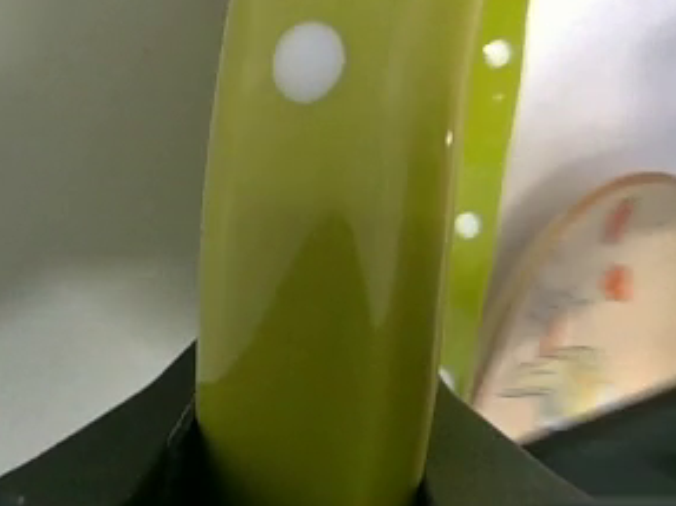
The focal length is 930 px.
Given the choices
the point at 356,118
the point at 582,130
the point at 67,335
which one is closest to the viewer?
the point at 356,118

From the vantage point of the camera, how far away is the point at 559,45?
0.934 ft

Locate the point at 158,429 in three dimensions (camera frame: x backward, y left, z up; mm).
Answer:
(-97, 19, -18)

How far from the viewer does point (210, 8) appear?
187mm

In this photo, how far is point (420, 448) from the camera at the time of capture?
8.6cm

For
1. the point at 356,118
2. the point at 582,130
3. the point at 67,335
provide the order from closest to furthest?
the point at 356,118, the point at 67,335, the point at 582,130

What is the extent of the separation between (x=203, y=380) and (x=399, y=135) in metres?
0.031

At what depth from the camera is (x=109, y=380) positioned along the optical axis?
0.655 ft

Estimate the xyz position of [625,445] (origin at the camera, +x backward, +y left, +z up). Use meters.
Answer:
(-0.193, -0.060, -0.040)

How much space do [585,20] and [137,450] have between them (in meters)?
0.242

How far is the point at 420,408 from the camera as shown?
0.086 meters

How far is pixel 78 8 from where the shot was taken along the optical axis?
0.546 feet

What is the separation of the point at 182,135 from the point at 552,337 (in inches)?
7.31

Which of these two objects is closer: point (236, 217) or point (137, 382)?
point (236, 217)

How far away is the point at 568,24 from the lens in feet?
0.936

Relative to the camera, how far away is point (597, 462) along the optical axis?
192mm

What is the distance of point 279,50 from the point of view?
0.258ft

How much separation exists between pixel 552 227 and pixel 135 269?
0.487ft

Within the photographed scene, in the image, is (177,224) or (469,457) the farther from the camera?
(177,224)

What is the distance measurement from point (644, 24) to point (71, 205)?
8.80 inches

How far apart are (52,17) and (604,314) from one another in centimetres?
25.9

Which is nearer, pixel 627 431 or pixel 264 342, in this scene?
pixel 264 342

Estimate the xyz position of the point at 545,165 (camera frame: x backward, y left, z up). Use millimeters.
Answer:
(-302, -68, 29)
